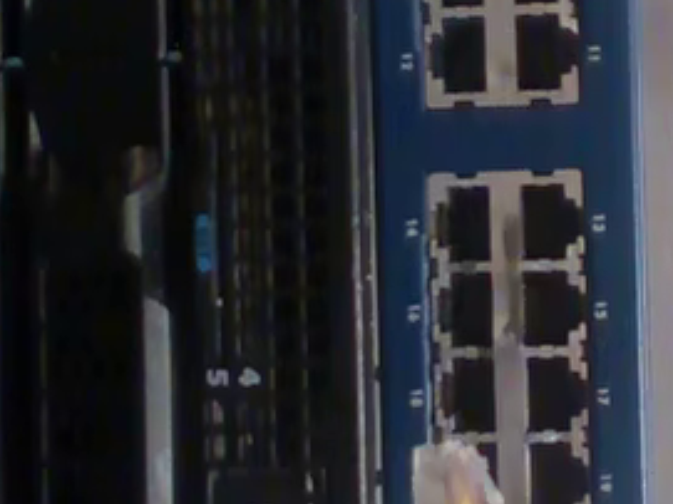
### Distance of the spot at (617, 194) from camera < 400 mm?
Yes.

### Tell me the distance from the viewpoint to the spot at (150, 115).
Around 247 mm.

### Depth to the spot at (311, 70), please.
Around 244 mm.

